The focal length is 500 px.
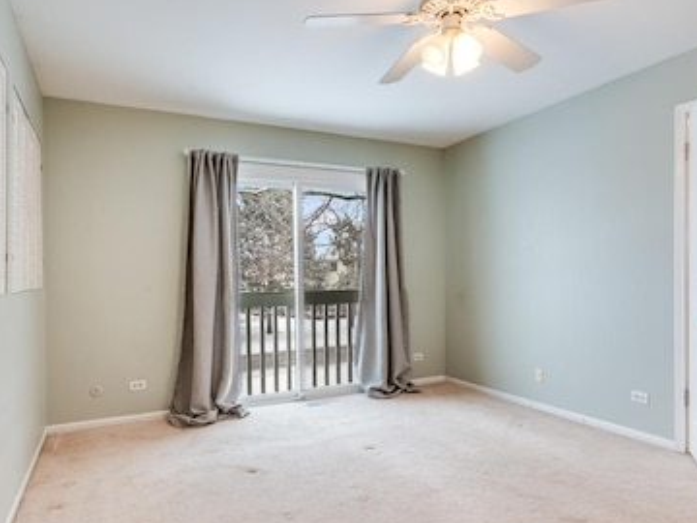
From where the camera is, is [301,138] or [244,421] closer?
[244,421]

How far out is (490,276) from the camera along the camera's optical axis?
4694mm

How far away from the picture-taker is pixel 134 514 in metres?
2.37

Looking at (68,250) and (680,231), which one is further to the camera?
(68,250)

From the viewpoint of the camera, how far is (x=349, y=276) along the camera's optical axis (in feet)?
16.4

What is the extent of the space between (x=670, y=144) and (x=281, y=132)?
302 cm

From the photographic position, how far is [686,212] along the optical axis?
3090mm

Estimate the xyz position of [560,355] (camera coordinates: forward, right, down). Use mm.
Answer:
(3943, 1705, 762)

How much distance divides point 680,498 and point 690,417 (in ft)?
2.60

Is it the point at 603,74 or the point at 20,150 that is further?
the point at 603,74

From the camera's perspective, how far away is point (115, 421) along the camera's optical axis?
151 inches

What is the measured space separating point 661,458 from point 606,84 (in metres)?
2.55

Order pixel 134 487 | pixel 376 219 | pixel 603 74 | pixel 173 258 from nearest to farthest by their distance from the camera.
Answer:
pixel 134 487 → pixel 603 74 → pixel 173 258 → pixel 376 219

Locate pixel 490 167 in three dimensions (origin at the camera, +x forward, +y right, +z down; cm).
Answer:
(472, 135, -88)

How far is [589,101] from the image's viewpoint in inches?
147

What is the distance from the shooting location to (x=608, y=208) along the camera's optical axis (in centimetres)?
359

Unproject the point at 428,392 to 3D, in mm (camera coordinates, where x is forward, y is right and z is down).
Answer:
(4789, 787, 1285)

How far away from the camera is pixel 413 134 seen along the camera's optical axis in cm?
485

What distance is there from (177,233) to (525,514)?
3236 millimetres

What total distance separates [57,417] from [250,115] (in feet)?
9.15

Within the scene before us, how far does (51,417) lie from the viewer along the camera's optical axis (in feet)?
11.9

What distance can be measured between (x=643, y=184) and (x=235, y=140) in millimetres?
3184

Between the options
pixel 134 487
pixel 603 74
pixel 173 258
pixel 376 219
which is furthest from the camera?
pixel 376 219
